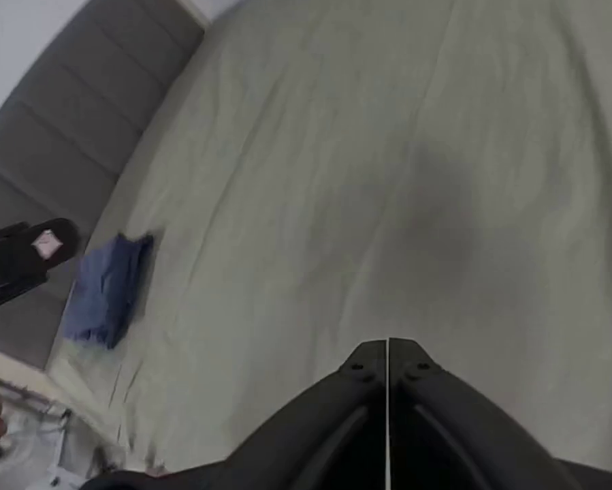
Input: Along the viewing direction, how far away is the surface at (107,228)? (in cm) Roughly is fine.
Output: about 83 cm
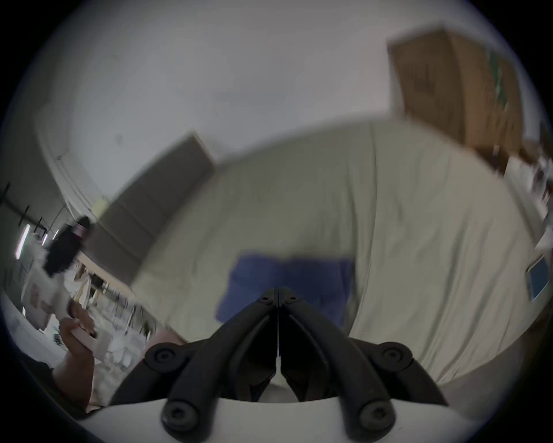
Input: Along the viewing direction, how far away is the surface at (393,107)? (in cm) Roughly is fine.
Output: about 61 cm
